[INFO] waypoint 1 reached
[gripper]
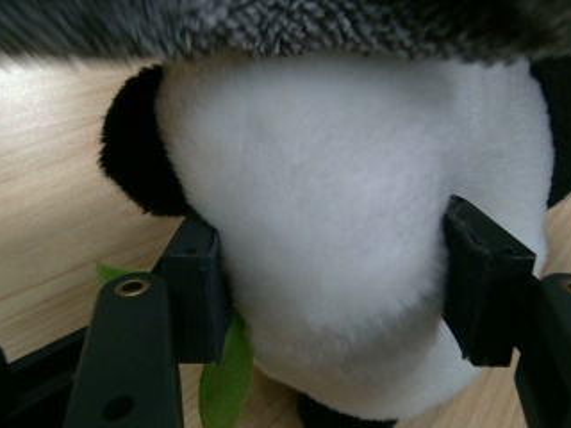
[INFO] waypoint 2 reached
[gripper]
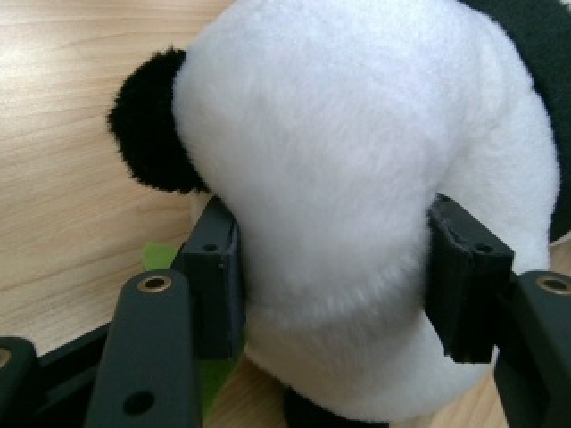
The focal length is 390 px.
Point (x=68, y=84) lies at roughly 7.2 in from the camera.
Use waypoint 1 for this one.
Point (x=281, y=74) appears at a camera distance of 3.2 in.
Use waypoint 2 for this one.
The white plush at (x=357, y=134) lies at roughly 3.4 in from the camera.
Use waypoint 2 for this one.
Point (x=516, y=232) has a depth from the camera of 3.9 in.
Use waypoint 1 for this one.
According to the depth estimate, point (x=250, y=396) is 5.2 in from the camera.
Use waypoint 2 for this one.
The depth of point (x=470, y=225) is 3.2 in.
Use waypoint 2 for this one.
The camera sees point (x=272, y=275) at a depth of 3.7 in.
